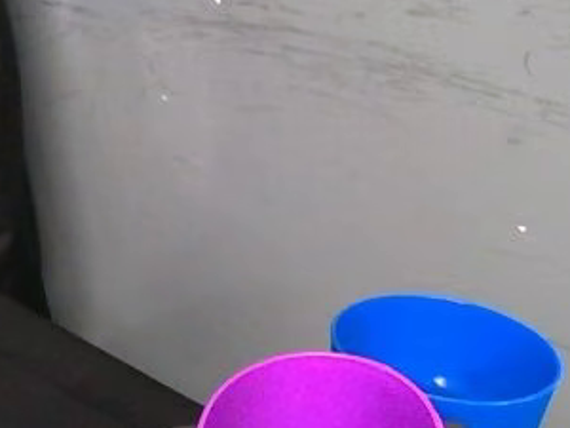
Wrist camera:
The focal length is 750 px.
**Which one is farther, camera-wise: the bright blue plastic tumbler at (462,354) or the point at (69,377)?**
the point at (69,377)

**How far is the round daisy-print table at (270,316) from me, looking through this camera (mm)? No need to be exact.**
not visible

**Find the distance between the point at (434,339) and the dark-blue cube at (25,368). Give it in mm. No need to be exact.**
not in this picture

